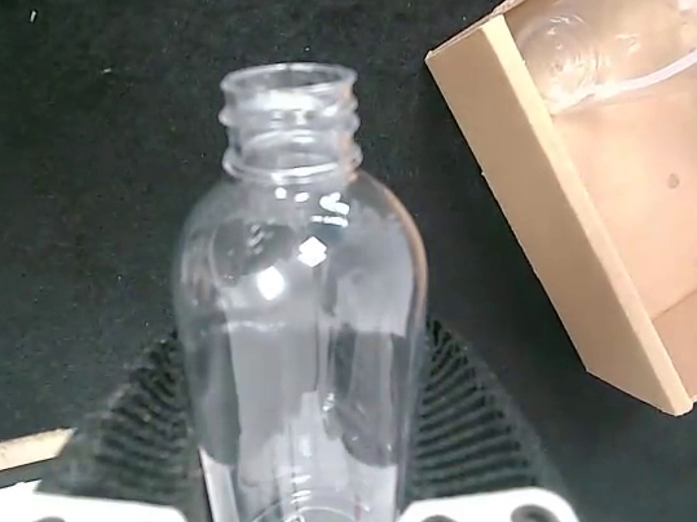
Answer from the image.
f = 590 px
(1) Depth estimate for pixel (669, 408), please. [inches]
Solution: Roughly 8.6 in
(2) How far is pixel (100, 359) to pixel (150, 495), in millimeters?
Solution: Roughly 140 mm
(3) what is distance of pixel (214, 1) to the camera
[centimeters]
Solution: Roughly 20.4 cm
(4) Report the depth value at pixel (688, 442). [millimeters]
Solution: Roughly 277 mm
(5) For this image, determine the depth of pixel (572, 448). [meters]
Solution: Roughly 0.263 m
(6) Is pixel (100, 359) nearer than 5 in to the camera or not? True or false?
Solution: False
